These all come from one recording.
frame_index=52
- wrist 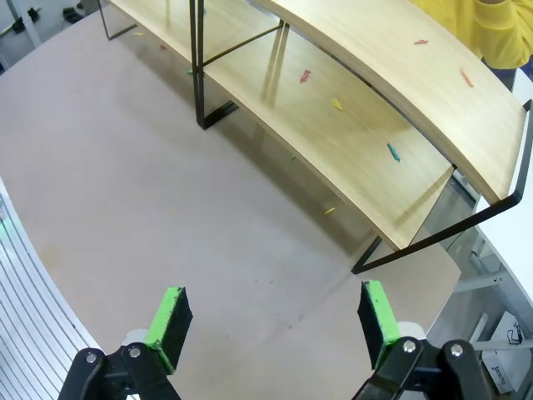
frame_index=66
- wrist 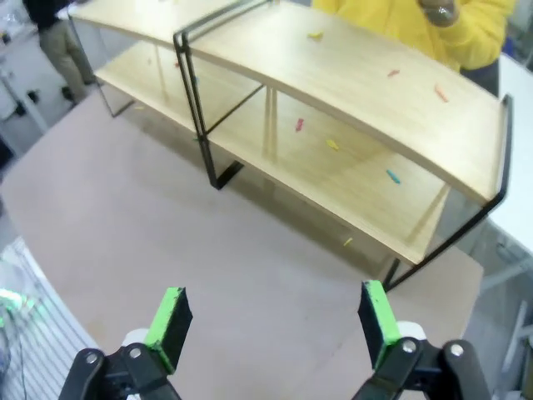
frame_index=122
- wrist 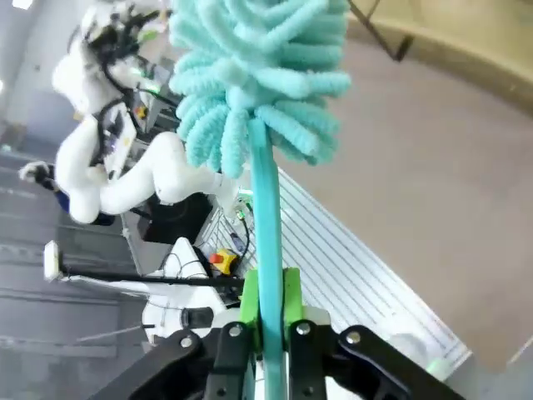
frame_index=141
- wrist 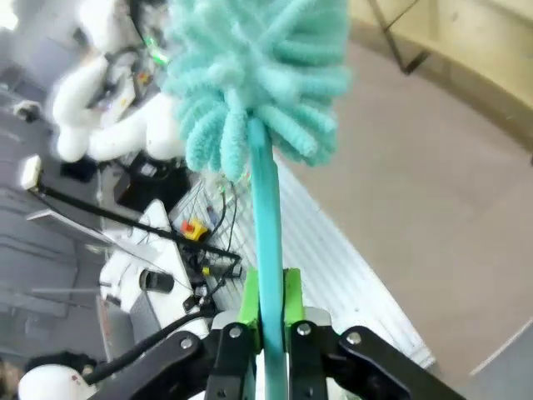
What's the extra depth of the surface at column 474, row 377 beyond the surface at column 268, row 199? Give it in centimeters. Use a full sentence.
Behind the surface at column 268, row 199, at a greater camera distance, sits the surface at column 474, row 377, by 28.4 cm.
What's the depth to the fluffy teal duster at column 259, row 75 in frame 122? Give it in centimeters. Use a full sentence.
From where the picture was taken, the fluffy teal duster at column 259, row 75 in frame 122 is about 9.2 cm away.
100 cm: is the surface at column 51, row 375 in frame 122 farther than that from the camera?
yes
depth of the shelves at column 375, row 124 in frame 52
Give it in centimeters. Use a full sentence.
The distance between the lens and the shelves at column 375, row 124 in frame 52 is 43.6 cm.
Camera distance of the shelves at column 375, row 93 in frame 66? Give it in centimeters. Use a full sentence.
Relative to the camera, the shelves at column 375, row 93 in frame 66 sits at a depth of 29.7 cm.
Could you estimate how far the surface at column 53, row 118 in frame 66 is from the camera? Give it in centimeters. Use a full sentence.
The surface at column 53, row 118 in frame 66 has a depth from the camera of 190.9 cm.
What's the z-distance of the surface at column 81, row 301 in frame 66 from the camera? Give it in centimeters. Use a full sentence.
The camera sees the surface at column 81, row 301 in frame 66 at a depth of 51.6 cm.
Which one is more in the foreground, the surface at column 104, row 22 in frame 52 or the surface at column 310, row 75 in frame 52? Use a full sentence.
Between the surface at column 104, row 22 in frame 52 and the surface at column 310, row 75 in frame 52, the lens is nearest to the surface at column 310, row 75 in frame 52.
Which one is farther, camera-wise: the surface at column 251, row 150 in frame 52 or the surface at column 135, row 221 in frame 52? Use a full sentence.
Between the surface at column 251, row 150 in frame 52 and the surface at column 135, row 221 in frame 52, the one lying at greater depth is the surface at column 251, row 150 in frame 52.
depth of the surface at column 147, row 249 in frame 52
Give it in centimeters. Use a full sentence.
In camera coordinates, the surface at column 147, row 249 in frame 52 has a depth of 48.1 cm.
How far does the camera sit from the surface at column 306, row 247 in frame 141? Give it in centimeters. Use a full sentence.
The range from the camera to the surface at column 306, row 247 in frame 141 is 86.0 cm.
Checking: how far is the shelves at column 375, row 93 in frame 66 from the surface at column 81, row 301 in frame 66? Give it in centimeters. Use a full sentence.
A string stretched from the shelves at column 375, row 93 in frame 66 to the surface at column 81, row 301 in frame 66 would measure 62.8 cm.
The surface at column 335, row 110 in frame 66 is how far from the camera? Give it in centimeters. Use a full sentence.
Looking through the camera, the surface at column 335, row 110 in frame 66 is about 28.6 cm away.
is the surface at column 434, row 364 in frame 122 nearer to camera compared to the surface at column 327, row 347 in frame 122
no
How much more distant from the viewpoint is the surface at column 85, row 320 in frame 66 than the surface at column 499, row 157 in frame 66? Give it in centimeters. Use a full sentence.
The additional distance from the camera to the surface at column 85, row 320 in frame 66, beyond the surface at column 499, row 157 in frame 66, is 24.1 cm.
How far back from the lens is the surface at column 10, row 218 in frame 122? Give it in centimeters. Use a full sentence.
Along the camera's viewing axis, the surface at column 10, row 218 in frame 122 is 306.7 cm out.
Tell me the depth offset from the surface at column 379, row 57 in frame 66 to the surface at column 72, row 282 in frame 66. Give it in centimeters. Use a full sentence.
Measured from the camera, the surface at column 72, row 282 in frame 66 sits behind the surface at column 379, row 57 in frame 66 by 20.2 cm.
